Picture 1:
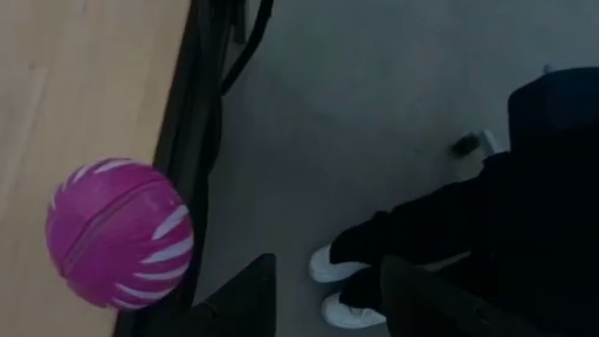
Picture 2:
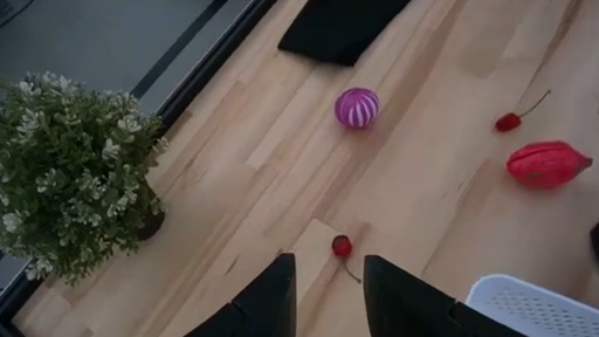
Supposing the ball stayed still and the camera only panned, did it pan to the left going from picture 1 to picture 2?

yes

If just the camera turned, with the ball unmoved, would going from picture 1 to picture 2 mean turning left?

yes

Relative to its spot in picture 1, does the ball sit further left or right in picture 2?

right

